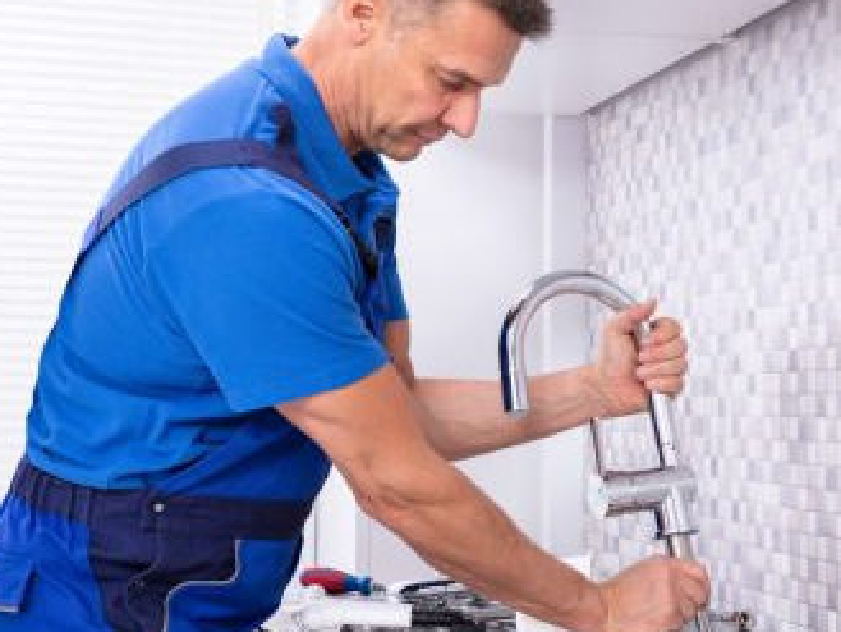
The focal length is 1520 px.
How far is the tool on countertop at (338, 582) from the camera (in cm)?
197.7
